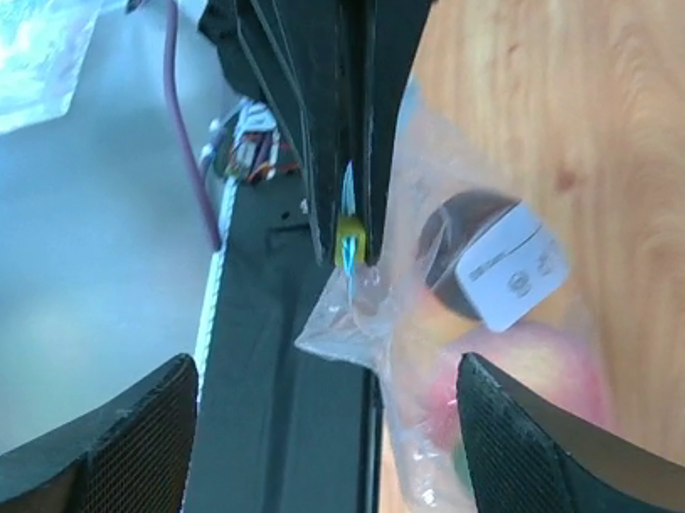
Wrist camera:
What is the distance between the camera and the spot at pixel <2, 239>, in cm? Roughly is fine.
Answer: 62 cm
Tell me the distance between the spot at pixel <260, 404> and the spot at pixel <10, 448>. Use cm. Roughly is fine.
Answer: 22 cm
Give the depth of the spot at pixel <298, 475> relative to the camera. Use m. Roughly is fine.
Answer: 0.38 m
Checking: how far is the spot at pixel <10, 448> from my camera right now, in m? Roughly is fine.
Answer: 0.49 m
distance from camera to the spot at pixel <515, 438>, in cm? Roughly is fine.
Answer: 10 cm
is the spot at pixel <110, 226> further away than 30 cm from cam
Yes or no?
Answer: yes
